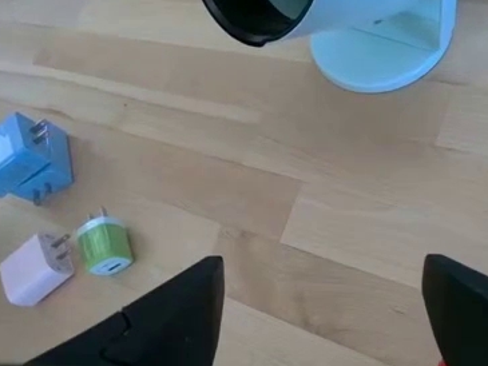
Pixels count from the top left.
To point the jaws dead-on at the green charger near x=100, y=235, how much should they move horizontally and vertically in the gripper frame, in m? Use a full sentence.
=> Aligning the claw with the green charger near x=100, y=235 in the end effector's frame takes 0.149 m to the left and 0.079 m down.
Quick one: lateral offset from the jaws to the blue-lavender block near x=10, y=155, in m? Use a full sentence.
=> Taken left-right from the claw, the blue-lavender block near x=10, y=155 is located 0.228 m to the left.
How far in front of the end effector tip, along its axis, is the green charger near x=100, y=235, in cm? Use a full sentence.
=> Ignoring sideways offset, the green charger near x=100, y=235 is ahead of the fingertips along the gripper's axis by 19.2 cm.
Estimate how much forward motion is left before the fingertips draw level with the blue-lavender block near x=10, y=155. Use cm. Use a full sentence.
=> The approach depth from the fingertips to the blue-lavender block near x=10, y=155 is about 23.0 cm.
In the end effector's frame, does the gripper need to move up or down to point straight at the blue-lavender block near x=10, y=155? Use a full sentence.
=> In gripper coordinates, the vertical direction toward the blue-lavender block near x=10, y=155 is down.
